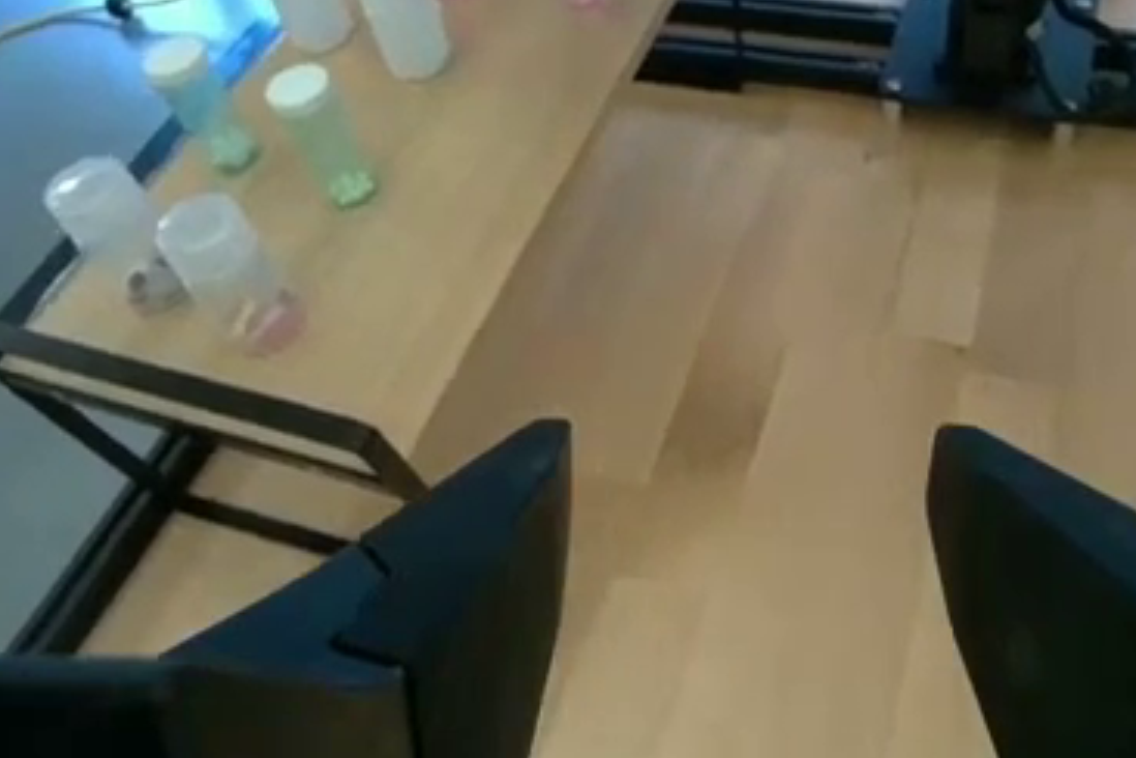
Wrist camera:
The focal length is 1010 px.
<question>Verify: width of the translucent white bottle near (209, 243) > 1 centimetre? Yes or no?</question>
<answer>Yes</answer>
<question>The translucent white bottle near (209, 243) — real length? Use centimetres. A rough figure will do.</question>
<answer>7 centimetres</answer>
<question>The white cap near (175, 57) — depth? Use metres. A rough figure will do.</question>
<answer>0.43 metres</answer>
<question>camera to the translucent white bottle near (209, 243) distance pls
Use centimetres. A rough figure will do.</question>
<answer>36 centimetres</answer>
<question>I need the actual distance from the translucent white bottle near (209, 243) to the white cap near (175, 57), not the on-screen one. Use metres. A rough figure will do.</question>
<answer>0.12 metres</answer>
